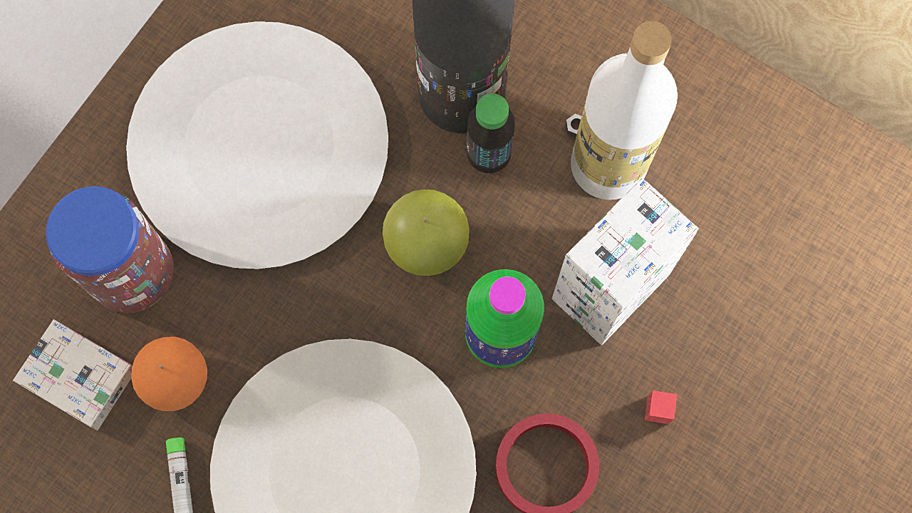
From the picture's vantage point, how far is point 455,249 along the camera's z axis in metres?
1.26

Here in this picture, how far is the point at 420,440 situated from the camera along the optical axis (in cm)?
126.2

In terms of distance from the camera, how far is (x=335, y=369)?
1272 millimetres

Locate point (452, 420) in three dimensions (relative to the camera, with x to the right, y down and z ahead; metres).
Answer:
(-0.003, 0.153, 1.254)

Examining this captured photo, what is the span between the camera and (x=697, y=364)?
1.29 metres

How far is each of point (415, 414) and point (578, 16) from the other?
442mm

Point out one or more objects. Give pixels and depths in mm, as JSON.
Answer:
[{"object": "bottle", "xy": [503, 318], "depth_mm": 1153}]

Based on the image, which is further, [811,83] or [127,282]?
[811,83]

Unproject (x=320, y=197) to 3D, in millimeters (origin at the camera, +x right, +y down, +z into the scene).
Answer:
(-133, -58, 1322)

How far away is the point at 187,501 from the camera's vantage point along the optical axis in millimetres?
1239

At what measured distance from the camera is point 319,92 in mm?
1351

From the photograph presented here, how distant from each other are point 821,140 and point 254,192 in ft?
1.86

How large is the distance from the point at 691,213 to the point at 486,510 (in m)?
0.35

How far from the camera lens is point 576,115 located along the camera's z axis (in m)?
1.34

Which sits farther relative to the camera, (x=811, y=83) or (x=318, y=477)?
(x=811, y=83)

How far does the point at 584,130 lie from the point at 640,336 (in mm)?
216

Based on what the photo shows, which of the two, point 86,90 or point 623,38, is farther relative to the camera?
point 86,90

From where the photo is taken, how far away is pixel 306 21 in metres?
1.38
